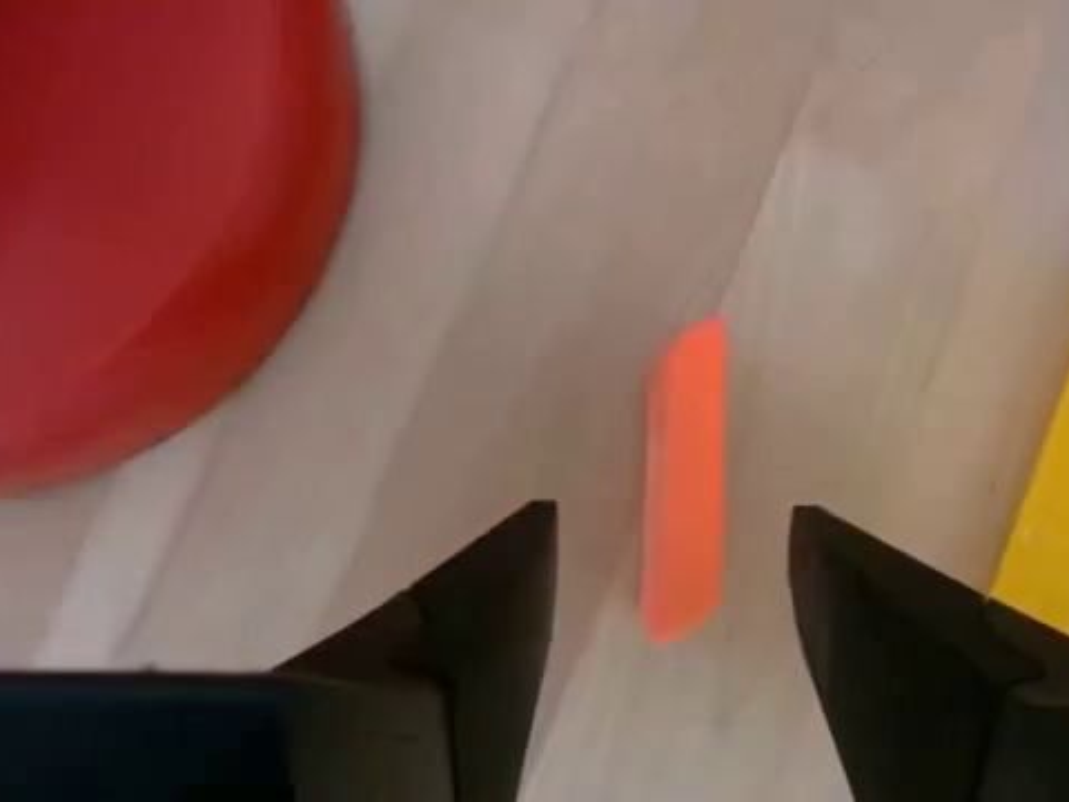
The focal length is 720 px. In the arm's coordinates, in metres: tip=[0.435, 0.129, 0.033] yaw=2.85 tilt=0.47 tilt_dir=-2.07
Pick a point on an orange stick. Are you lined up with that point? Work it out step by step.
Orange stick: pixel (684, 477)
Where the gripper would land: (639, 524)
Gap right in the image: about 0.008 m
Gap up in the image: about 0.010 m
Image right, in the arm's axes = (cos(yaw), sin(yaw)) = (cos(2.85), sin(2.85)) = (-0.958, 0.287)
Image up, in the arm's axes = (-sin(yaw), cos(yaw)) = (-0.287, -0.958)
Move = gap right * image right + gap up * image up = 0.008 * (-0.958, 0.287) + 0.010 * (-0.287, -0.958) = (-0.011, -0.007) m
Target = tip + move = (0.435, 0.129) + (-0.011, -0.007) = (0.424, 0.122) m
Length of the move = sqrt((-0.011)^2 + (-0.007)^2) = 0.013 m
Lined up (within 0.02 m)? 0.013 < 0.02, so yes
